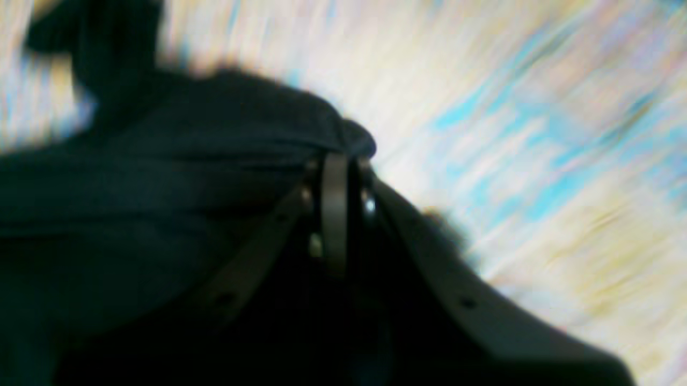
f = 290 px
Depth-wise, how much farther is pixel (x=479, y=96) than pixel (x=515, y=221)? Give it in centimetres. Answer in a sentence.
I'd say 4.4 cm.

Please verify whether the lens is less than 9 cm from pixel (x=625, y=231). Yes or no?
no

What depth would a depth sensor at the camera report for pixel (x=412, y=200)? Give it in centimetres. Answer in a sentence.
I'd estimate 18.7 cm.

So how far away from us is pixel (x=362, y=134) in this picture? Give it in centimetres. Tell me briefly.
Estimated at 20.0 cm.

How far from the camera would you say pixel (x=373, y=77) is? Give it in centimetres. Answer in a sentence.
It's 23.4 cm away.

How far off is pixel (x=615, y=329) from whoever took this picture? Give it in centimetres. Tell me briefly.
15.0 cm, roughly.

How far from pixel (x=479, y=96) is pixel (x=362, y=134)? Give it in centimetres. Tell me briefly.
About 9.8 cm.

